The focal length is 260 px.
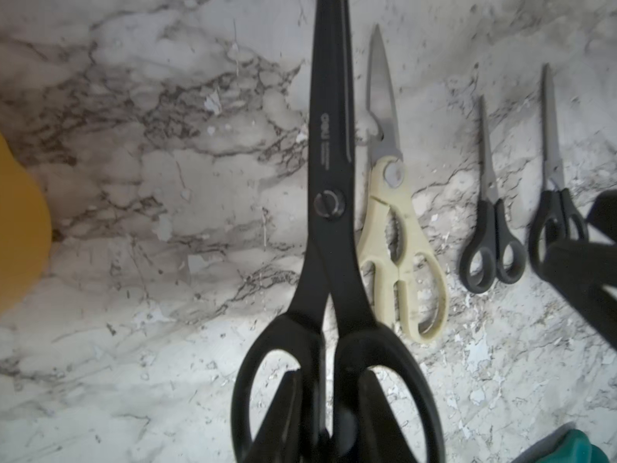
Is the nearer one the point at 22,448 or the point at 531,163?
the point at 22,448

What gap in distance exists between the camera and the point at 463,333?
0.195m

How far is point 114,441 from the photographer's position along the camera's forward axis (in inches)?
5.47

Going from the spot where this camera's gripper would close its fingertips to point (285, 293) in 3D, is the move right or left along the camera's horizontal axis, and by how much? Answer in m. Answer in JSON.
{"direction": "left", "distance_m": 0.020}

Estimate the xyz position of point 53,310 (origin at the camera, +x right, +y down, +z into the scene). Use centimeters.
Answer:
(-11.9, 3.5, 13.0)

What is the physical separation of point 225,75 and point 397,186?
116 millimetres

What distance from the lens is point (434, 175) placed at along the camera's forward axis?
18.1cm

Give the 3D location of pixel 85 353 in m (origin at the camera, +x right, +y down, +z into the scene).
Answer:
(-0.109, 0.056, 0.134)

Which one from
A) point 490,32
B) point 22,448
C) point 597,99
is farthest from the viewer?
point 597,99

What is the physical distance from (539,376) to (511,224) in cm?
14.0

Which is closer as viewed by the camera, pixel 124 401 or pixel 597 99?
pixel 124 401

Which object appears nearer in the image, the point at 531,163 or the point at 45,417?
the point at 45,417

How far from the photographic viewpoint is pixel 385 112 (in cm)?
16.8

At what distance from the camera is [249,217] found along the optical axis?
0.493ft

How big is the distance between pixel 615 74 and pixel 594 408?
1.031ft

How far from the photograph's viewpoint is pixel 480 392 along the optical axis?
20.4 centimetres

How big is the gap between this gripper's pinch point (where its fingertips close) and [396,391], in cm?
11.9

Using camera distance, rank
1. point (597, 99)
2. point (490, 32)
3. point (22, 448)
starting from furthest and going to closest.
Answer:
1. point (597, 99)
2. point (490, 32)
3. point (22, 448)

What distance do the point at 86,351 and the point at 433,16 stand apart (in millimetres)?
276

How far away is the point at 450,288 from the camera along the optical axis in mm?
189

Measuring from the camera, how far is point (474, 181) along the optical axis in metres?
0.191

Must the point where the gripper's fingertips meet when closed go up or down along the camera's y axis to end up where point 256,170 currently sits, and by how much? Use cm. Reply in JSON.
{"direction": "up", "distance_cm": 8.4}

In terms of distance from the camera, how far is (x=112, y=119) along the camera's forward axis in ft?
0.435

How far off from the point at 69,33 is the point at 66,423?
6.77 inches

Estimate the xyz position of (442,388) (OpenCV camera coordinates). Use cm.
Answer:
(10.4, 11.4, 19.3)

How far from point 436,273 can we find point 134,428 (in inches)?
7.81

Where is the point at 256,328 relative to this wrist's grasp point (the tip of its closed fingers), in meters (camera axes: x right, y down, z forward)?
(-0.037, 0.001, 0.060)
